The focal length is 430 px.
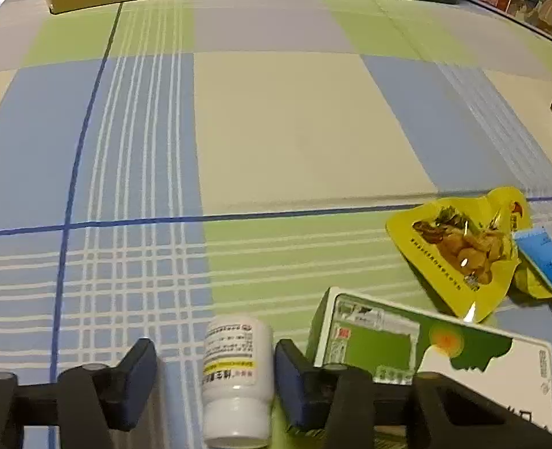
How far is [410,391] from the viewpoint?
0.095m

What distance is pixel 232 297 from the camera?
193 millimetres

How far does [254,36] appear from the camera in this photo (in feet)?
1.154

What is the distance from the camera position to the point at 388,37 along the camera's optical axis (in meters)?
0.395

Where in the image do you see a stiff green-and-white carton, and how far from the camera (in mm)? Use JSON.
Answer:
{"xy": [430, 354], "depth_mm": 154}

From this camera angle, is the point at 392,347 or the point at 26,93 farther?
the point at 26,93

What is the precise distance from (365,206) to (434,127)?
4.52 inches

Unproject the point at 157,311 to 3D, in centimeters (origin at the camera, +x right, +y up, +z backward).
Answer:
(-5.2, -3.9, -18.2)

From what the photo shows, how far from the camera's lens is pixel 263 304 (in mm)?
193

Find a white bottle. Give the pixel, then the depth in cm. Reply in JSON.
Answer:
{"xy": [234, 378], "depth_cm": 14.2}

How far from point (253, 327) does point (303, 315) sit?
0.139 feet

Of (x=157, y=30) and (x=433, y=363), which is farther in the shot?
(x=157, y=30)

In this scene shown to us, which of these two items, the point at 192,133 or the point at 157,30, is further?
the point at 157,30

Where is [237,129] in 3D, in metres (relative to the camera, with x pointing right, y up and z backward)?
(-0.024, 0.060, -0.267)

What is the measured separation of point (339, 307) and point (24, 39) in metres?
0.360

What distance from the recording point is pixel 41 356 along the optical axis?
158mm

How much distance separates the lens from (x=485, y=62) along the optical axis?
40.7 cm

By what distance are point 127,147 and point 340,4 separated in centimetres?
32.1

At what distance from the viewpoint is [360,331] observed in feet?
0.513
